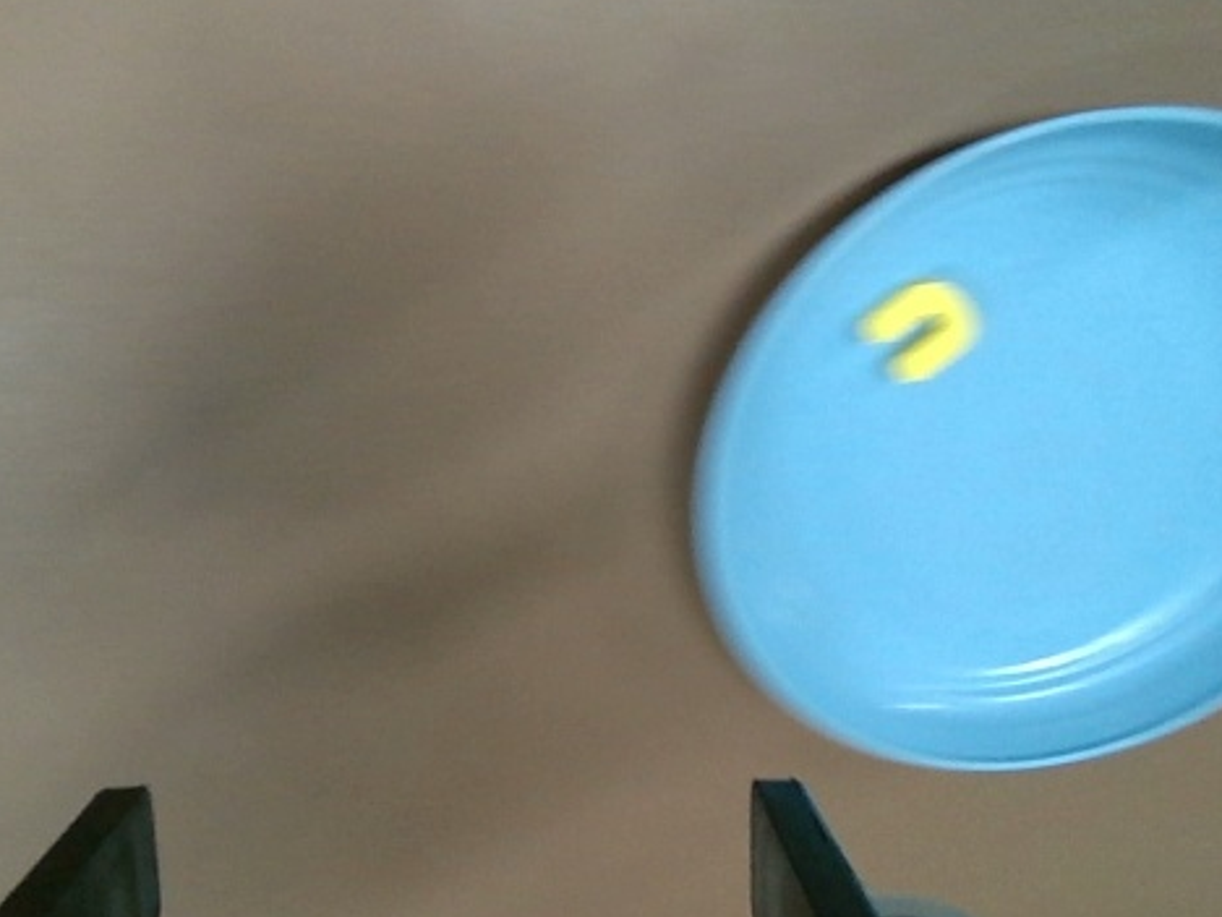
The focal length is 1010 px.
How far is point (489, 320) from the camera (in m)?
0.275
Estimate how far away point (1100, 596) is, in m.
0.309
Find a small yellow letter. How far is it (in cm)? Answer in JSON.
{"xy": [917, 327], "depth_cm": 27.1}
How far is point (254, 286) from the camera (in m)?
0.270
